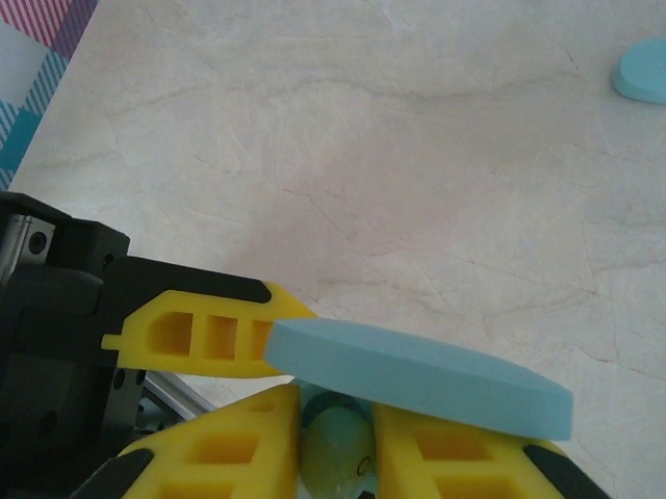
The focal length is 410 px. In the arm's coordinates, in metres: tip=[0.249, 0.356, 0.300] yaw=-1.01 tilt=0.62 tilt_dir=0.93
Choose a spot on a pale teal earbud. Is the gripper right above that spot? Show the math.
Pale teal earbud: pixel (338, 457)
Spot straight below the gripper: (334, 404)
Error right in the image ≈ 0.004 m
Error up in the image ≈ -0.007 m
Image right, in the arm's axes = (cos(yaw), sin(yaw)) = (cos(-1.01), sin(-1.01)) = (0.532, -0.847)
Image up, in the arm's axes = (-sin(yaw), cos(yaw)) = (0.847, 0.532)
Move = error right × image right + error up × image up = 0.004 × (0.532, -0.847) + (-0.007) × (0.847, 0.532) = (-0.004, -0.007) m
New position = tip + move = (0.249, 0.356) + (-0.004, -0.007) = (0.245, 0.349) m
Distance to move = √((-0.004)² + (-0.007)²) = 0.008 m
Lined up (within 0.02 m)? 0.008 < 0.02, so yes
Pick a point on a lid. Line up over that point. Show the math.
Lid: pixel (416, 374)
Spot straight below the gripper: (334, 404)
Error right in the image ≈ 0.020 m
Error up in the image ≈ 0.012 m
Image right, in the arm's axes = (cos(yaw), sin(yaw)) = (cos(-1.01), sin(-1.01)) = (0.532, -0.847)
Image up, in the arm's axes = (-sin(yaw), cos(yaw)) = (0.847, 0.532)
Move = error right × image right + error up × image up = 0.020 × (0.532, -0.847) + 0.012 × (0.847, 0.532) = (0.021, -0.011) m
New position = tip + move = (0.249, 0.356) + (0.021, -0.011) = (0.270, 0.345) m
Distance to move = √(0.021² + (-0.011)²) = 0.024 m
Already lined up (within 0.02 m)? 0.024 ≥ 0.02, so no
